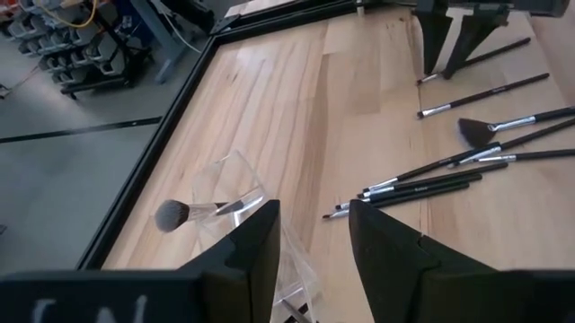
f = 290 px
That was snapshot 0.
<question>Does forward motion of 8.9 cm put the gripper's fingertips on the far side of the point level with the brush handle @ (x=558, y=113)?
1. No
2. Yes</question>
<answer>1. No</answer>
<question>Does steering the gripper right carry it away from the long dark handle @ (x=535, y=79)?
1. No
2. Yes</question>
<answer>1. No</answer>
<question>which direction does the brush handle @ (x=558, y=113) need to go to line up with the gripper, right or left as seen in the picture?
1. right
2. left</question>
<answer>2. left</answer>
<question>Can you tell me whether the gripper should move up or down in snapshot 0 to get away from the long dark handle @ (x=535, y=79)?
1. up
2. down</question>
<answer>2. down</answer>
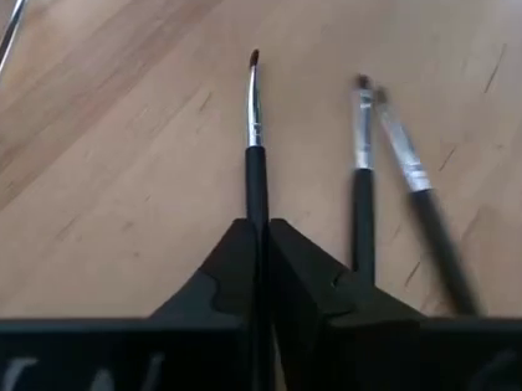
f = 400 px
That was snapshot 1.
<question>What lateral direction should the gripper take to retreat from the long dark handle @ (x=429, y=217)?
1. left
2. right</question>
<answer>1. left</answer>
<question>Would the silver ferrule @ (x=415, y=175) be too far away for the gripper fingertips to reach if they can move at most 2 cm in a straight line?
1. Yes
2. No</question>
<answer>1. Yes</answer>
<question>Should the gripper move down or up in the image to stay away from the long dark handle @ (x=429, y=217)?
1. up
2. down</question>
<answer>2. down</answer>
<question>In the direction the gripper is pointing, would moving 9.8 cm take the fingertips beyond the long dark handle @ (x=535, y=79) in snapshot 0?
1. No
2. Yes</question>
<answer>1. No</answer>
